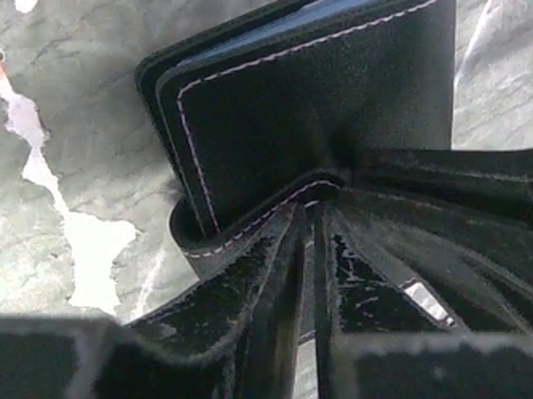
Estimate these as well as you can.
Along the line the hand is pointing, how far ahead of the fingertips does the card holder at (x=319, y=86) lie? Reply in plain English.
Approx. 1.2 cm.
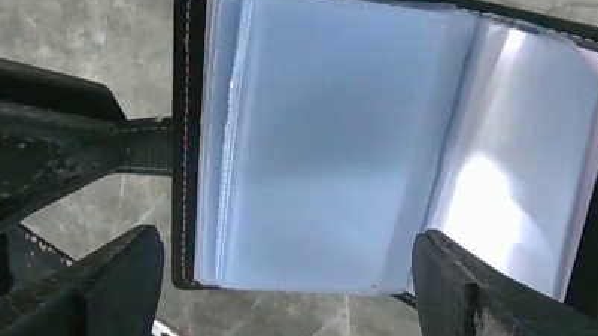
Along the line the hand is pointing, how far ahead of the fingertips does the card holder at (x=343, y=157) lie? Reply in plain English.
Approx. 2.7 cm.
